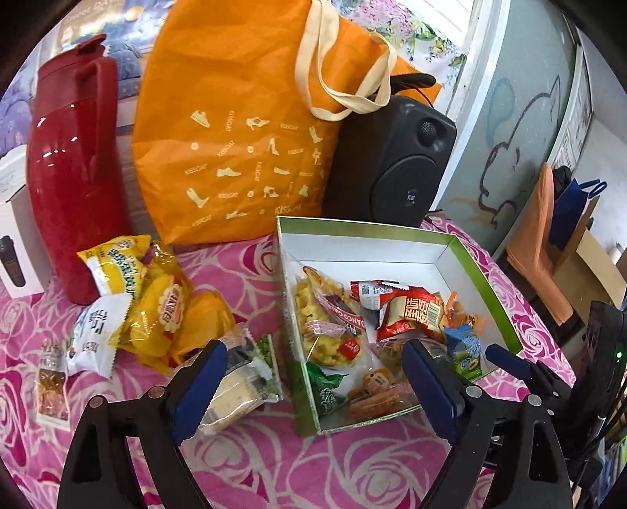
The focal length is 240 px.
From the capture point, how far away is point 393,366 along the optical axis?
0.696ft

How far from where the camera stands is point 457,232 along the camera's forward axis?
0.508 m

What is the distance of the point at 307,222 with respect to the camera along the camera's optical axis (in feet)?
0.848

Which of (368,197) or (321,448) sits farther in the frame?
(368,197)

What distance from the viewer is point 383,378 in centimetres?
19.6

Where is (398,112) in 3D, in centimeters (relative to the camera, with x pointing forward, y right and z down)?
(20.2, 8.8, -17.2)

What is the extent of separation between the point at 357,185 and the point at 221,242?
0.189m

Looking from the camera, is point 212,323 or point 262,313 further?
point 262,313

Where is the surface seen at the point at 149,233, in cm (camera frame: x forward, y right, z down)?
(30.8, -25.8, -6.5)

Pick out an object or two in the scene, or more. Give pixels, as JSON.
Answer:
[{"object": "white packet", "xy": [92, 337]}, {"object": "red plastic thermos jug", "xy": [75, 176]}, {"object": "clear wrapped pale cake", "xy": [235, 388]}]

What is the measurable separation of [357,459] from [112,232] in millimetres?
335

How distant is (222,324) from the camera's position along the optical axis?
0.201 m

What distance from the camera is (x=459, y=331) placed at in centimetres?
21.1

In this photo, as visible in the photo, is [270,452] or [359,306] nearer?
[270,452]

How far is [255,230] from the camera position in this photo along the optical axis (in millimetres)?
307

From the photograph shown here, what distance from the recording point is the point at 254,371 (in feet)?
0.547

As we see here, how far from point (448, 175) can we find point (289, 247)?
42.5cm

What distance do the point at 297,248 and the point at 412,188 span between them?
0.534 ft
